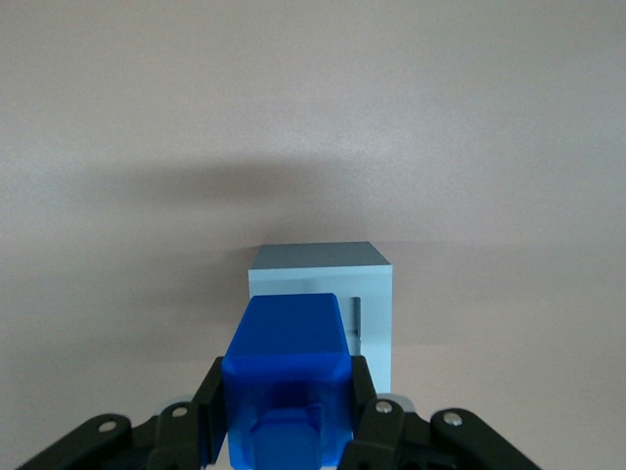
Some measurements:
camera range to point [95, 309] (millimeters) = 314
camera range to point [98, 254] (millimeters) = 307
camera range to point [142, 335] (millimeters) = 320
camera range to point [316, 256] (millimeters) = 271
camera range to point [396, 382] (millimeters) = 339
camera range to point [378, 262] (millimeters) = 246
